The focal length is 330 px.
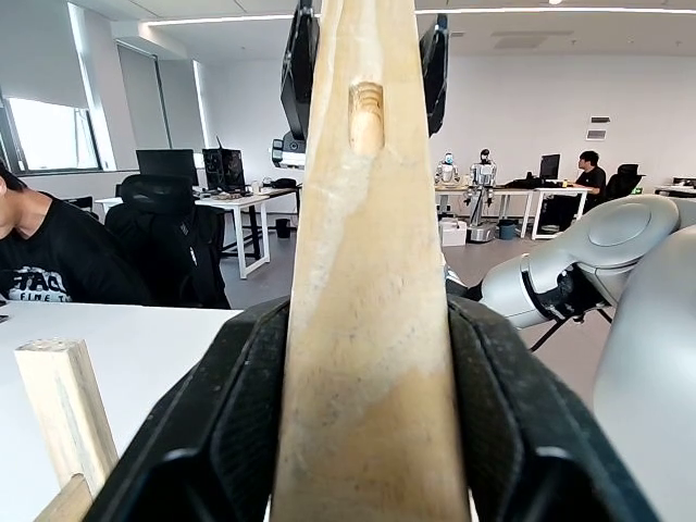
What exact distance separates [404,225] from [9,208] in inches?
43.94

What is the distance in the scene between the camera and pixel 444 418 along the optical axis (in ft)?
0.216

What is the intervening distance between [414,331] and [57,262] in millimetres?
1125

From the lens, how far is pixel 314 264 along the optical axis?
0.252 feet

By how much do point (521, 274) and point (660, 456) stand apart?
17.8 cm

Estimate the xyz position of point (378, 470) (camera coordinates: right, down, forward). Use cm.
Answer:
(0.4, 3.5, 6.2)

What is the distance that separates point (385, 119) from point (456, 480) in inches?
3.47

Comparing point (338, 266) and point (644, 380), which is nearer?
point (338, 266)

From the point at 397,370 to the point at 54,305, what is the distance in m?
1.067

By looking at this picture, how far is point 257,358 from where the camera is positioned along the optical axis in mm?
64

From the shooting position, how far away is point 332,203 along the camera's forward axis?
0.269 feet

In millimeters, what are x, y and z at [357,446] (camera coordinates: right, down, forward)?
(0, 32, 63)

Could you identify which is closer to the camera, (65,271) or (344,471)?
(344,471)

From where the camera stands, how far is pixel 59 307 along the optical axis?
810 millimetres

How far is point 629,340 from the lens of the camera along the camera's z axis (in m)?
0.257

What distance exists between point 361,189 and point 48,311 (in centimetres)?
102.7

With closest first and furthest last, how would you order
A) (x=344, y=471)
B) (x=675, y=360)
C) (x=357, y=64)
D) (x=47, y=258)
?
(x=344, y=471), (x=357, y=64), (x=675, y=360), (x=47, y=258)

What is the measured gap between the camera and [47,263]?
0.861 meters

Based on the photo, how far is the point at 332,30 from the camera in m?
0.106

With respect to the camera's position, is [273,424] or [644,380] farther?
[644,380]

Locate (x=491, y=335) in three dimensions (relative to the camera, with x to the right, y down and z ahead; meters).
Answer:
(0.026, 0.011, 0.065)

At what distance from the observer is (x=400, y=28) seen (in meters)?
0.103

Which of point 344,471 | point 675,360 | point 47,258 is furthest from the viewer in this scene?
point 47,258
